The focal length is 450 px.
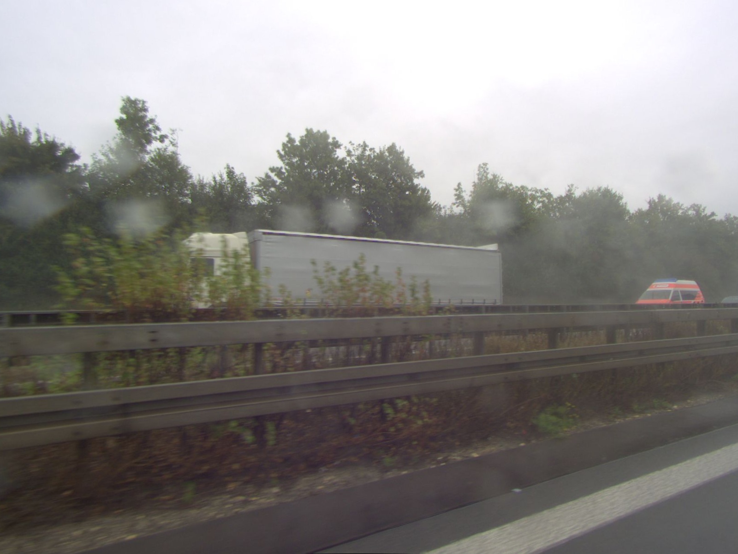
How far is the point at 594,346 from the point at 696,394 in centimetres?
193

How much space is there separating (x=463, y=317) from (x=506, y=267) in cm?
2143

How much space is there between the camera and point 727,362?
7.74 meters

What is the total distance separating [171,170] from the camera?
28679mm

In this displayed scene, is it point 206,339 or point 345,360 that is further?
point 345,360

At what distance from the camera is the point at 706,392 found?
259 inches

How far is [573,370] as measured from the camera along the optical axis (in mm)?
6008

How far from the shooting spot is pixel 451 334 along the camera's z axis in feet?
15.7

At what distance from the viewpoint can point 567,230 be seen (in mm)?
48761

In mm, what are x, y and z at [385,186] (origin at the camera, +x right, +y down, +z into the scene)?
(1334, -6848, 35991)

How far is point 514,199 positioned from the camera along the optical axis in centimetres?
4403

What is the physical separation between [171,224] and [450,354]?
2543 centimetres

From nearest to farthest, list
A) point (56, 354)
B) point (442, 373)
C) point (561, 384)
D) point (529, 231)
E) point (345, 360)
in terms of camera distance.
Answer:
point (56, 354) → point (345, 360) → point (442, 373) → point (561, 384) → point (529, 231)

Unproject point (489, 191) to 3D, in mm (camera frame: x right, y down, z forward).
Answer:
(10981, -7481, 41844)

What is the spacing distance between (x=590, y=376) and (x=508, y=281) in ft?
64.0

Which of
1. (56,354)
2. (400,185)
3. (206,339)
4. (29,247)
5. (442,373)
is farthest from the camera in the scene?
(400,185)

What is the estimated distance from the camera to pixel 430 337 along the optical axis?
508 cm

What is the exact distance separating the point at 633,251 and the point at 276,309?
178ft

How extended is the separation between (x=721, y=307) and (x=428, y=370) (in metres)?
6.62

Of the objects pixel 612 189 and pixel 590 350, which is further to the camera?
pixel 612 189

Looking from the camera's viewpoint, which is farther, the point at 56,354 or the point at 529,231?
the point at 529,231

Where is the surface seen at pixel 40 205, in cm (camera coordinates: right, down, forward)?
(-1744, -365, 2382)

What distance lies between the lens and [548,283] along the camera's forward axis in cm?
4373
